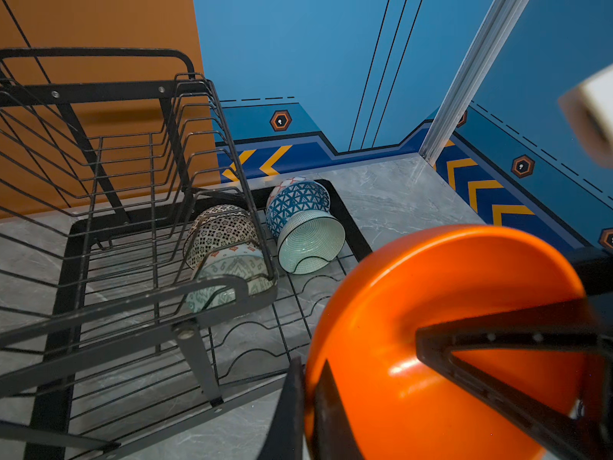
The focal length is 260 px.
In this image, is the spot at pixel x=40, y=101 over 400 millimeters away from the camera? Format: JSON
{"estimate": false}
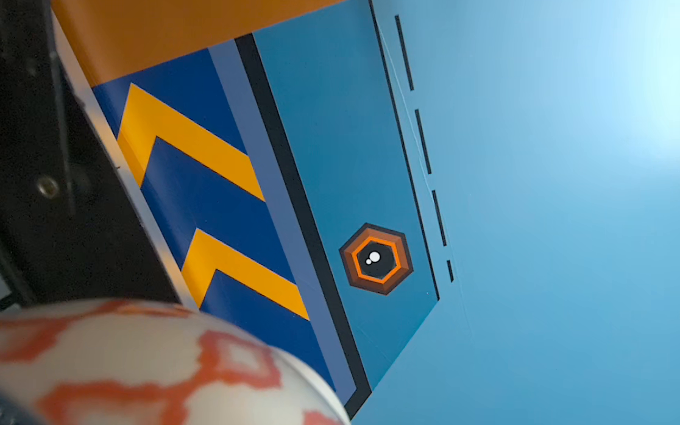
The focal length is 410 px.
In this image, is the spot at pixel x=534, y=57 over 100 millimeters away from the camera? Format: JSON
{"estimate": true}
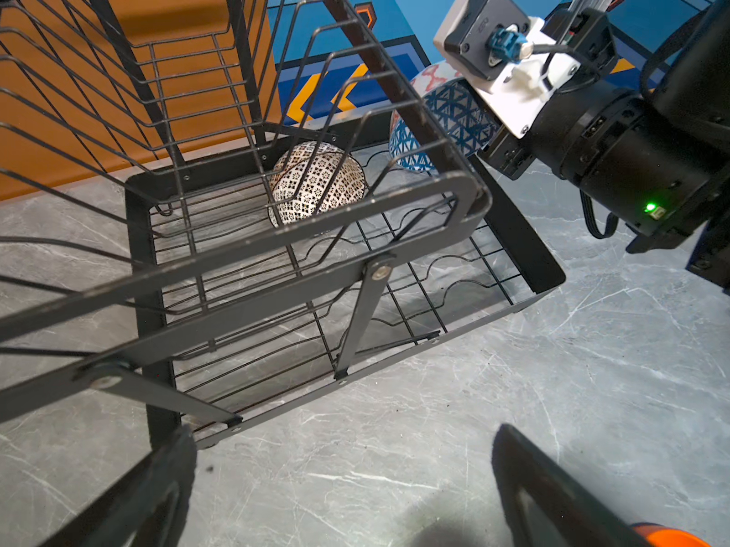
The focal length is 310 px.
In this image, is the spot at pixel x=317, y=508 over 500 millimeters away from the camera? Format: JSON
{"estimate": false}
